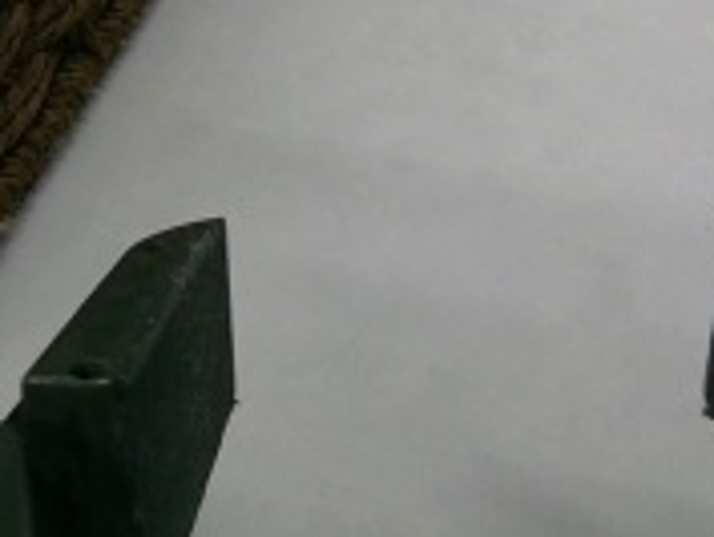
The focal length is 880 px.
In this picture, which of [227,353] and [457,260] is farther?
[457,260]

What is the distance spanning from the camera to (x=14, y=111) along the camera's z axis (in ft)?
0.523

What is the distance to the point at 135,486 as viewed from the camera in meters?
0.071

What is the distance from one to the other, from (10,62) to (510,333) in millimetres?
100

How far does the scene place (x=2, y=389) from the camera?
144mm

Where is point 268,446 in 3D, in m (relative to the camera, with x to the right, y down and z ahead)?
(-0.013, 0.027, 0.136)

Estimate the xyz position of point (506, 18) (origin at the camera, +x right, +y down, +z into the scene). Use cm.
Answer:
(3.5, -5.8, 19.9)

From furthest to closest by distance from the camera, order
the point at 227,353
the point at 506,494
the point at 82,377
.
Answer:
the point at 506,494 → the point at 227,353 → the point at 82,377

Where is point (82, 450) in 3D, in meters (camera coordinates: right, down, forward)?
(-0.021, 0.014, 0.070)

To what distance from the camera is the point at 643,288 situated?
151 mm

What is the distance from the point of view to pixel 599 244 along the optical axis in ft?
0.516

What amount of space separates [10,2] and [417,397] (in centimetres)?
9.9

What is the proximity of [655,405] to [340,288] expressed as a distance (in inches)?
2.18

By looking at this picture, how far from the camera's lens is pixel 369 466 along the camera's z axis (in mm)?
133

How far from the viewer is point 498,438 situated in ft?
0.443

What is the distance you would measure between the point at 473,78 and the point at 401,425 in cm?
8.4

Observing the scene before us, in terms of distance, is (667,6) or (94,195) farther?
(667,6)

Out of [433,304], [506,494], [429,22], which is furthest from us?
[429,22]

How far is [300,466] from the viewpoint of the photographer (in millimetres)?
134

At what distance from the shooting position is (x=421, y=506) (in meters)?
0.129

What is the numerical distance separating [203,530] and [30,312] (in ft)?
0.169

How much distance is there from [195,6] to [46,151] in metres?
0.057
